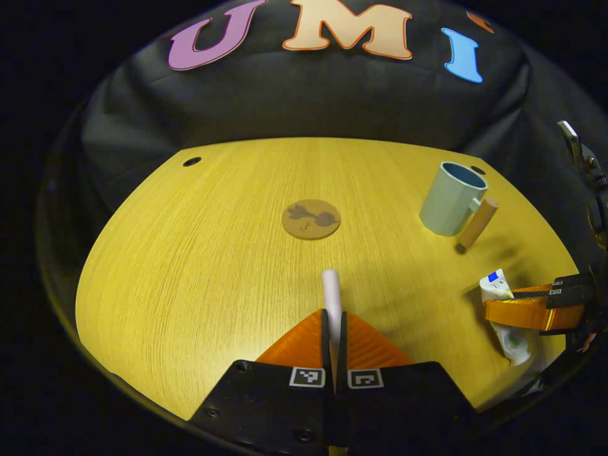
If I'm looking through this camera, how far away is the yellow wooden table at x=185, y=266? A rough figure will do. 213 mm
Distance between the yellow wooden table at x=185, y=266 and pixel x=212, y=326 please
A rough figure will do. 94 mm
How much farther off is pixel x=182, y=307 than pixel x=329, y=315? A rough figure will do. 44 mm
How far is it from pixel x=182, y=307 over to pixel x=406, y=272? A rough figure will do. 247 mm
Need depth of pixel x=212, y=326 from the camera. A rough figure will do. 158 mm
Which is closer: pixel x=394, y=154, pixel x=406, y=272? pixel x=406, y=272
Depth of pixel x=402, y=236 minus depth of pixel x=486, y=215? A rough figure will do. 95 mm
How far would I have to move to get from pixel x=486, y=215 to pixel x=402, y=236 in a straight line? A rough figure will do. 113 mm
